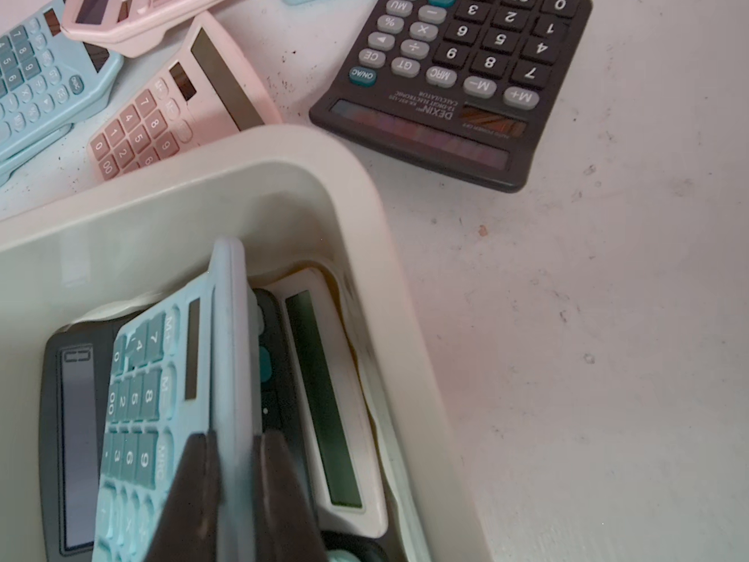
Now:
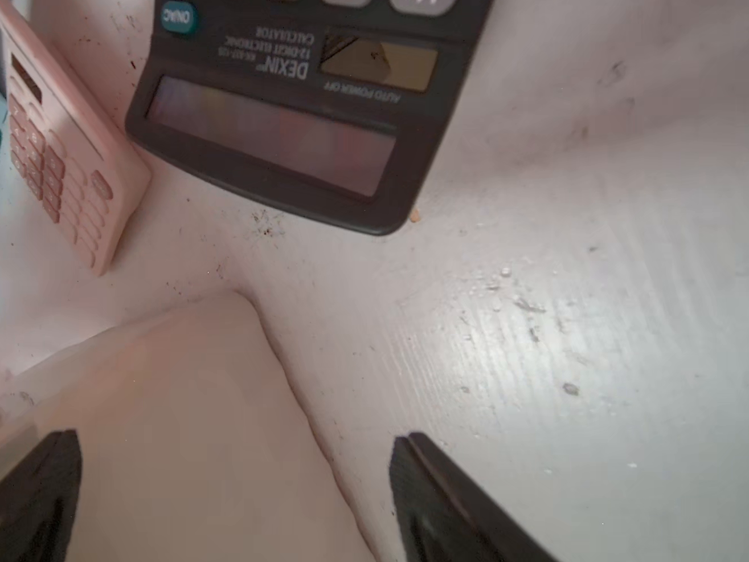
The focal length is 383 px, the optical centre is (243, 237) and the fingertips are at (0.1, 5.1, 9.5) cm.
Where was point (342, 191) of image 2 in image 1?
[482, 164]
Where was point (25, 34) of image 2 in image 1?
[229, 48]
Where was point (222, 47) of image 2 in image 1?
[393, 95]
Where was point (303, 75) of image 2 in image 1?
[449, 117]
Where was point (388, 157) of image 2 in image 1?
[507, 158]
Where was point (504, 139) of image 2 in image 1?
[539, 193]
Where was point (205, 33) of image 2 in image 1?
[379, 88]
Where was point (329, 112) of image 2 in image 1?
[466, 135]
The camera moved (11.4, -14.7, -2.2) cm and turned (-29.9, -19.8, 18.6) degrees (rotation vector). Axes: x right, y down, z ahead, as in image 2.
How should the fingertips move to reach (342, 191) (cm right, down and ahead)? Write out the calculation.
Same point in image 1: (482, 164)
Lens distortion: small
Corrected for the turn = (482, 164) rotated by (29.9, 19.8, -18.6) degrees = (815, -416)
Parallax in y = -416 - 191 = -607 px
Pixels from centre = -416 - 237 = -653 px
Depth = (focal length * move down - pixels from centre * move ahead) / parallax = (383 * (-14.7) - (-653) * (-2.2)) / (-607) = (-5630.1 - 1436.6) / (-607) = -7066.7 / (-607) = 11.6 cm
Right of the camera = (x - centre x) * depth / focal length = (342 - 243) * 11.6 / 383 = 3.0 cm
Down from the camera = (y - centre y) * depth / focal length = (191 - 237) * 11.6 / 383 = -1.4 cm
From the fingertips = (right, down, depth) - fingertips = (3.0, -1.4, 11.6) - (0.1, 5.1, 9.5) = (2.9, -6.5, 2.1) cm
Would closing now pinch that exact spot? no
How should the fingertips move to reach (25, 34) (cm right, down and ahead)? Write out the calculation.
Same point in image 1: (229, 48)
Lens distortion: small
Corrected for the turn = (229, 48) rotated by (29.9, 19.8, -18.6) degrees = (252, -341)
Parallax in y = -341 - 34 = -375 px
Pixels from centre = -341 - 237 = -578 px
Depth = (focal length * move down - pixels from centre * move ahead) / parallax = (383 * (-14.7) - (-578) * (-2.2)) / (-375) = (-5630.1 - 1271.6) / (-375) = -6901.7 / (-375) = 18.4 cm
Right of the camera: about -10.4 cm
Down from the camera: about -9.1 cm
From the fingertips = (right, down, depth) - fingertips = (-10.4, -9.1, 18.4) - (0.1, 5.1, 9.5) = (-10.5, -14.2, 8.9) cm
Would closing now pinch that exact spot? no
